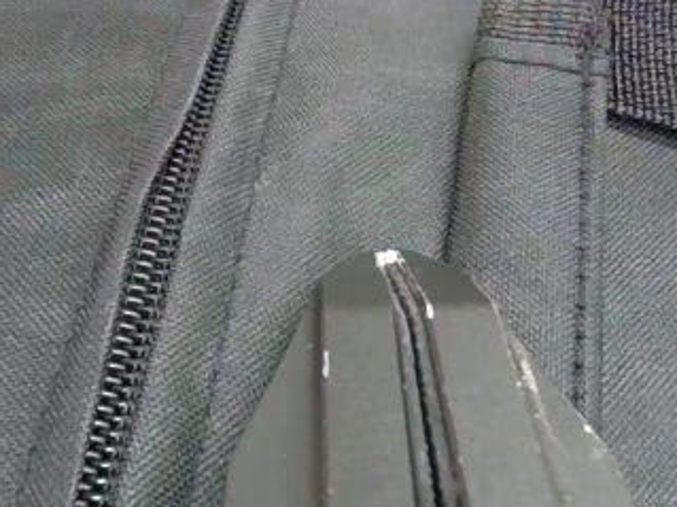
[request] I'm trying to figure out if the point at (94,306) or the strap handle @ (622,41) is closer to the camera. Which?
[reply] The point at (94,306), I think.
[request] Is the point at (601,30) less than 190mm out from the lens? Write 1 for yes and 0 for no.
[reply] 1
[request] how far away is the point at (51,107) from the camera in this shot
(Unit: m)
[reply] Roughly 0.125m from the viewpoint.
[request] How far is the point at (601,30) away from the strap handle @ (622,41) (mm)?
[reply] About 4mm.
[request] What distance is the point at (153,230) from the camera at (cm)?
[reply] 10.2cm from the camera.
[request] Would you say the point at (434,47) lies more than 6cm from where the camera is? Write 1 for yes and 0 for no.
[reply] 1
